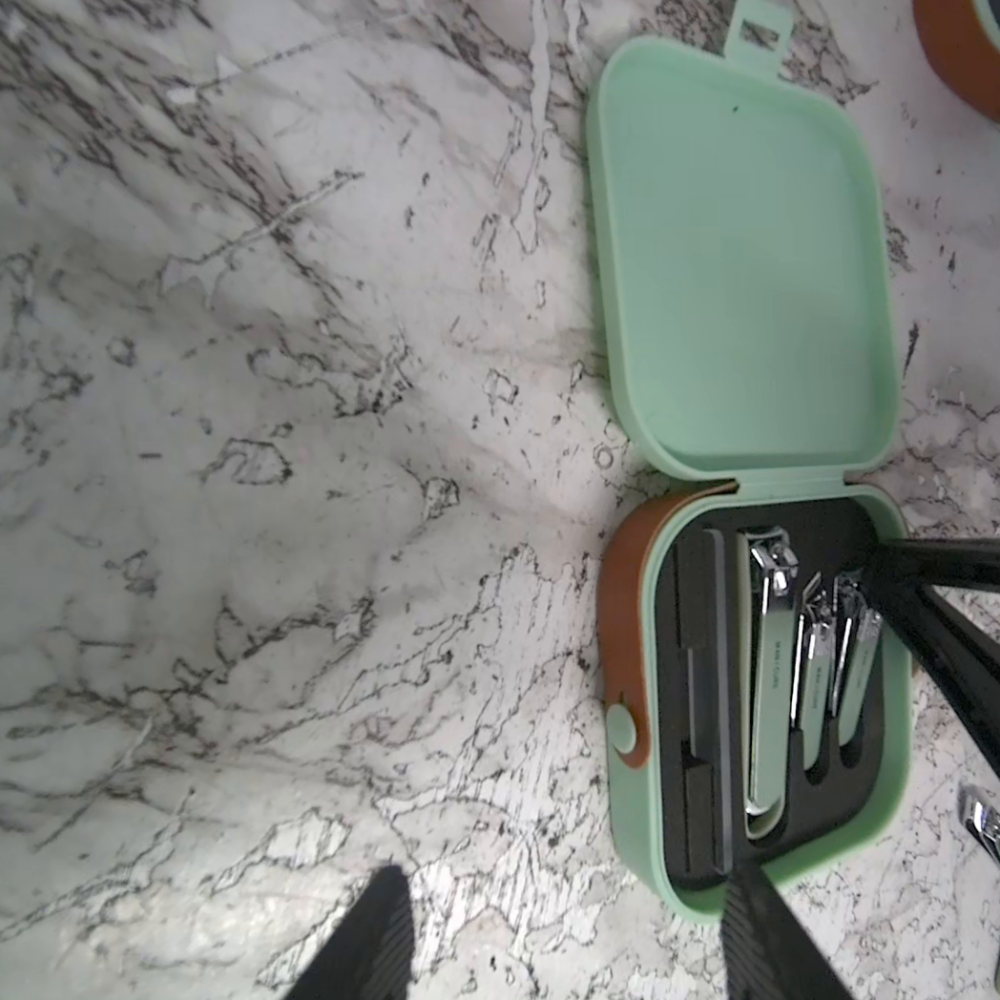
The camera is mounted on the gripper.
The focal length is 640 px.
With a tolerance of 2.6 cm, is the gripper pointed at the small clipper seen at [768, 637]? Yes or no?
no
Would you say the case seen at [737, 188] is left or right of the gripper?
right
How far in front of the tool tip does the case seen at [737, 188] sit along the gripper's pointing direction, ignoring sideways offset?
approximately 0.142 m
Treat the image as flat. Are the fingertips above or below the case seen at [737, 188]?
below
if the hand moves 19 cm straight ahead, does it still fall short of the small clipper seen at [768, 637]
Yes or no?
no
